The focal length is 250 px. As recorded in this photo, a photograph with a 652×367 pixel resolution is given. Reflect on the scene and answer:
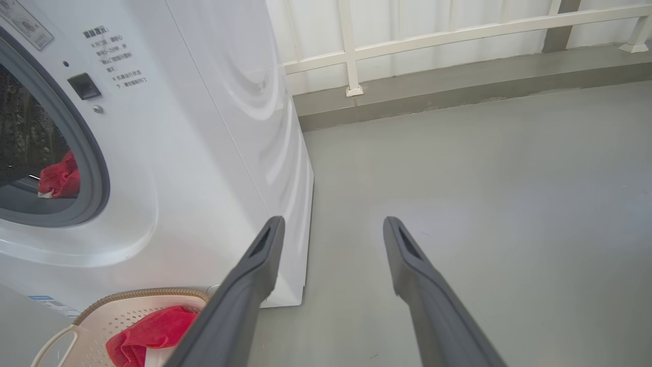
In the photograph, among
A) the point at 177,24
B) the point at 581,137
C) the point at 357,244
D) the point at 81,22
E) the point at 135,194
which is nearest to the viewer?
the point at 81,22

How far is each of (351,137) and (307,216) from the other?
52.6cm

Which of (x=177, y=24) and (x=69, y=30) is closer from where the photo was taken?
(x=69, y=30)

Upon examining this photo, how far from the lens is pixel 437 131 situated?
98.2 cm

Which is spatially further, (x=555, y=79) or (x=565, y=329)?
(x=555, y=79)

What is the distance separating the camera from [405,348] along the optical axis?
0.46 metres

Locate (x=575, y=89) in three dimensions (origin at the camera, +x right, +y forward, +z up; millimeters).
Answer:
(1078, 1012, 494)

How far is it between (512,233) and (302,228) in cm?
51.0

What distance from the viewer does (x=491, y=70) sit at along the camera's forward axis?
44.09 inches

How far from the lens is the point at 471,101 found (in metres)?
1.07

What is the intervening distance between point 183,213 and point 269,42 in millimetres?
430

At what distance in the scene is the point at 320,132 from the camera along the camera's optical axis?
3.836 feet

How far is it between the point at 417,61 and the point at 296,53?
601 millimetres

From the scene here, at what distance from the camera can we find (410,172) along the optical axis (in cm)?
83.0

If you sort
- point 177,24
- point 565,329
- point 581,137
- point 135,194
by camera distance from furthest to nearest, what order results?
1. point 581,137
2. point 565,329
3. point 135,194
4. point 177,24

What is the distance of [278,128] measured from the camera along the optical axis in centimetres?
52.8

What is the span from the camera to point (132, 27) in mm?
193

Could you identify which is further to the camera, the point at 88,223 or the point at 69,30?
the point at 88,223

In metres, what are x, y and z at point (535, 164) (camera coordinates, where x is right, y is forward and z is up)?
(0.642, 0.742, 0.121)

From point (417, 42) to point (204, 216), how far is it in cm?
115.5

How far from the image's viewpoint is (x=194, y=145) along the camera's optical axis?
0.26 m

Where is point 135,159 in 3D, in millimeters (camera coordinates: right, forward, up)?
(-230, 299, 54)

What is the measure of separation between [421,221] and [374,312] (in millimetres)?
283
